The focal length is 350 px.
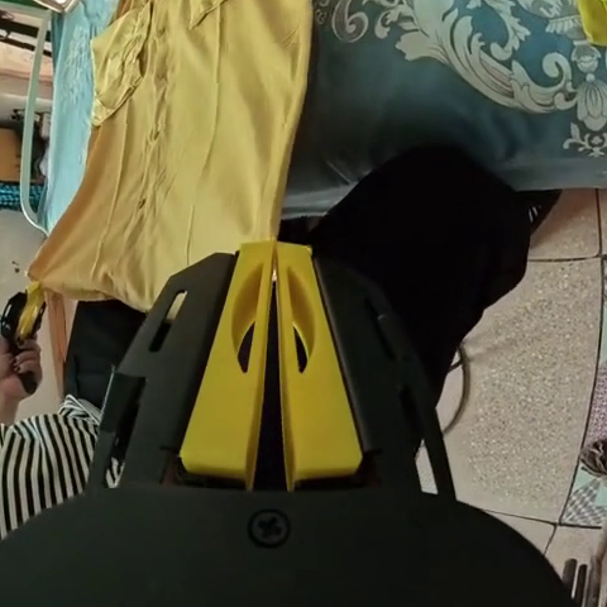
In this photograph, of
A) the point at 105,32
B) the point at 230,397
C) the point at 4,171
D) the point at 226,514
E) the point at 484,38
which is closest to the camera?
the point at 226,514

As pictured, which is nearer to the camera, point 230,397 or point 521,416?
point 230,397

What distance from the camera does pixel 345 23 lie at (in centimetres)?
23.2

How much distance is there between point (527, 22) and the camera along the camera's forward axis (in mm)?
151

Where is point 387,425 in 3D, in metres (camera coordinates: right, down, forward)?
(0.017, 0.025, 0.070)

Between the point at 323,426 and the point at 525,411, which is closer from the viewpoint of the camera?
the point at 323,426

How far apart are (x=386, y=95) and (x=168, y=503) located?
26.6 cm

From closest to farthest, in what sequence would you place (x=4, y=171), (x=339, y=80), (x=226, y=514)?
(x=226, y=514)
(x=339, y=80)
(x=4, y=171)

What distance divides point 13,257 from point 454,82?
3.237 metres

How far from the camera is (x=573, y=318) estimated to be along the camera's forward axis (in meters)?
0.537

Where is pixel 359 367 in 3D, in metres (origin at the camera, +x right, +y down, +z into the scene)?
(0.013, 0.015, 0.080)

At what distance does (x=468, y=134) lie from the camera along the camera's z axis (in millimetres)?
212

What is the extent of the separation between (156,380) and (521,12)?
275mm

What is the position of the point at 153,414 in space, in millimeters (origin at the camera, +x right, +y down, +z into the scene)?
(-30, 23, 66)

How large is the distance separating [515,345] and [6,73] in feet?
8.371

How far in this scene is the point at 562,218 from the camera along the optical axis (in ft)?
1.722

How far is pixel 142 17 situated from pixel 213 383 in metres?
0.672

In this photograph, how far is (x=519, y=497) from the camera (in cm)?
63.0

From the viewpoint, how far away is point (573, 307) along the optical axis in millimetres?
535

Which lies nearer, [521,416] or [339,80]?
[339,80]

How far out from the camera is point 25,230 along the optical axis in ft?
7.642

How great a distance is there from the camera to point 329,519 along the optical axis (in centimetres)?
5.1
